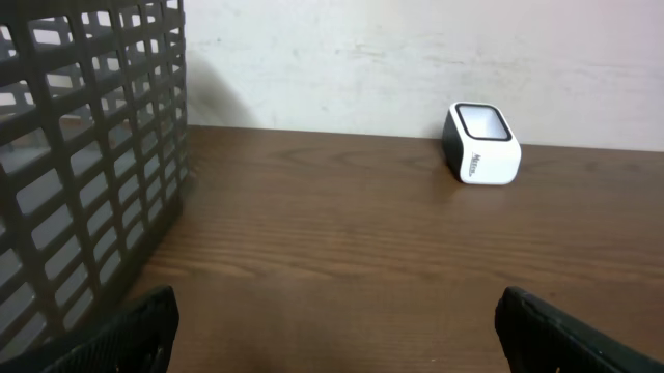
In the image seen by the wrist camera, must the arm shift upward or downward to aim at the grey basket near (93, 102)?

up

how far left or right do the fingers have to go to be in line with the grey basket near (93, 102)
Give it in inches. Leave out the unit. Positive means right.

-5.6

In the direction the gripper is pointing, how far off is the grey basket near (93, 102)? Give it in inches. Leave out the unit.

5.0

